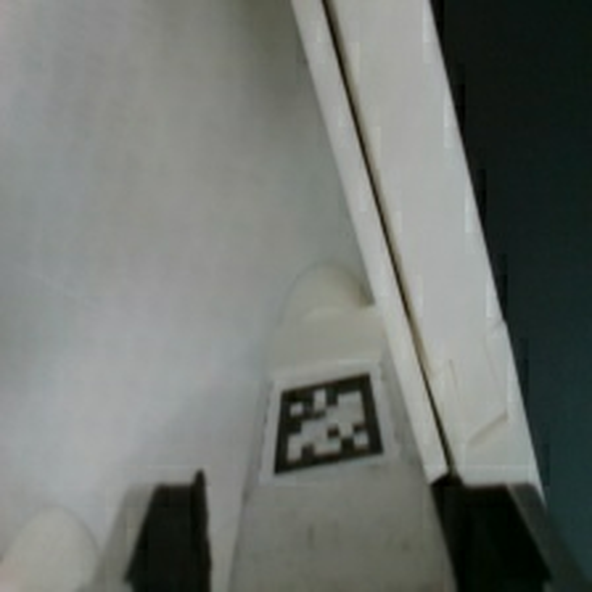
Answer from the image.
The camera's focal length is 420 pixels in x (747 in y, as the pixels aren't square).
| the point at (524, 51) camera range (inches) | 5 |
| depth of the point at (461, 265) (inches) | 4 |
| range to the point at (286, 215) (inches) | 5 |
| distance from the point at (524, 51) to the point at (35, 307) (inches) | 6 |
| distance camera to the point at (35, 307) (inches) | 6 |
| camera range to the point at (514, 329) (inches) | 6 |
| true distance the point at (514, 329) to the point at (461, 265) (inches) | 2 |
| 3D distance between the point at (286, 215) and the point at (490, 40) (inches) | 3 |
